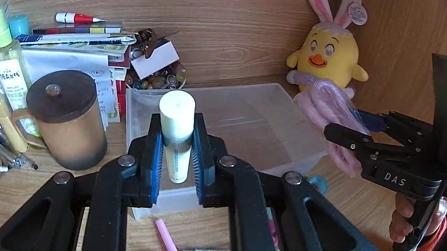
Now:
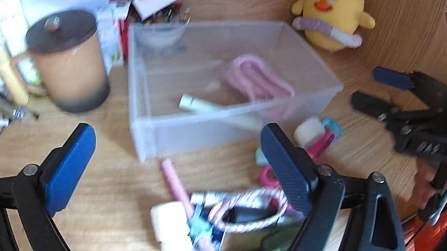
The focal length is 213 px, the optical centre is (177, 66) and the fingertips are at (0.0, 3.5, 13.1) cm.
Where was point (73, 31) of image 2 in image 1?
[74, 99]
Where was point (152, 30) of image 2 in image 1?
[148, 94]
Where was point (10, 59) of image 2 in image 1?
[10, 113]
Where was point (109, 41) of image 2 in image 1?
[106, 101]
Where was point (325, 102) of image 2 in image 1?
[312, 166]
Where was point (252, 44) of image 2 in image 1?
[244, 107]
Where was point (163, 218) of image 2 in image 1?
out of view
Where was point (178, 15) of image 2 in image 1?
[175, 75]
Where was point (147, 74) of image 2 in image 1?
[143, 134]
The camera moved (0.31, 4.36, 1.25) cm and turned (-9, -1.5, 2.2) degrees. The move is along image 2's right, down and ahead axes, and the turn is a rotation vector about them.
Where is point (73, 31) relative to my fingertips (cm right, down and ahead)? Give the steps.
Match in image 1: (74, 99)
Lens distortion: too large to triangulate
Depth ≈ 20.1 cm
Right of the camera ≈ -10.8 cm
Down from the camera ≈ -3.7 cm
Offset = (right, down, depth) - fingertips = (-10.8, -3.7, 20.1) - (0.0, 3.5, 13.1) = (-10.8, -7.2, 7.0) cm
Would the fingertips close on that exact spot? no
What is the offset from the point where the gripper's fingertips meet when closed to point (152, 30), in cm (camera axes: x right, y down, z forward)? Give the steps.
Match in image 1: (148, 94)
Lens distortion: small
Without the rotation = (148, 94) rotated by (9, 1.5, -2.2) degrees = (154, 61)
Parallax in y = 61 - 30 = 31 px
Pixels from centre = 61 - 66 = -5 px
Depth = (focal length × move down - pixels from centre × move ahead) / parallax = (213 × 4.36 - (-5) × 1.25) / 31 = (928.68 - (-6.25)) / 31 = 934.93 / 31 = 30.2 cm
Right of the camera = (x - centre x) × depth / focal length = (152 - 177) × 30.2 / 213 = -3.5 cm
Down from the camera = (y - centre y) × depth / focal length = (30 - 66) × 30.2 / 213 = -5.1 cm
Offset = (right, down, depth) - fingertips = (-3.5, -5.1, 30.2) - (0.0, 3.5, 13.1) = (-3.5, -8.6, 17.1) cm
Would the fingertips close on that exact spot? no
